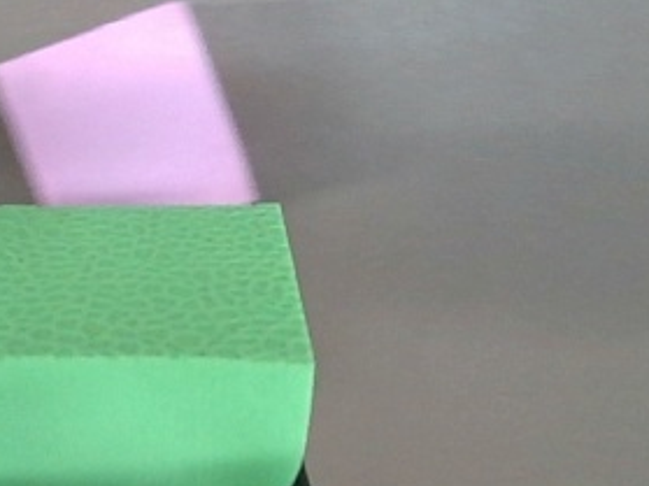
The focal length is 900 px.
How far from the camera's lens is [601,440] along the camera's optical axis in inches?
13.75

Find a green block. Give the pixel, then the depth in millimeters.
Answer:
(115, 410), 133 millimeters

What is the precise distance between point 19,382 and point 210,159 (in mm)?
131

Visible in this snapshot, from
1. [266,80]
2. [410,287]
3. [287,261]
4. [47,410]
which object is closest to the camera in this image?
[47,410]

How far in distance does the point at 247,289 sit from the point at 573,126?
0.201 m

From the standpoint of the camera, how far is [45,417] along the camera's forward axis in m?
0.132

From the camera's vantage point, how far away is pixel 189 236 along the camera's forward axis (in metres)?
0.173

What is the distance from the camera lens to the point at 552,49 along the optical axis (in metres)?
0.316

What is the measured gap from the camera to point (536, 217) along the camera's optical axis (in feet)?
1.078

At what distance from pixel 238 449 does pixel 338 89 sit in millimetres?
195

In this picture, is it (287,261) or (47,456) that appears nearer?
(47,456)

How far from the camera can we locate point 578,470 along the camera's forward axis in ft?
1.152

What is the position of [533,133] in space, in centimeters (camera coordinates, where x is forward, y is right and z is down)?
(32.2, 7.0, -3.8)

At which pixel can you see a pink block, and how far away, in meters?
(119,110), 0.247 meters

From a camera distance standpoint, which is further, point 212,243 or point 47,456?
point 212,243

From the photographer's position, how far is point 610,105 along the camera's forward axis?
1.057 ft

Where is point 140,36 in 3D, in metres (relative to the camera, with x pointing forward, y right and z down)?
(0.244, -0.051, -0.058)

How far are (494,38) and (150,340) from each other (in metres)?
0.214

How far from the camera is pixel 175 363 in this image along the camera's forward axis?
131 millimetres
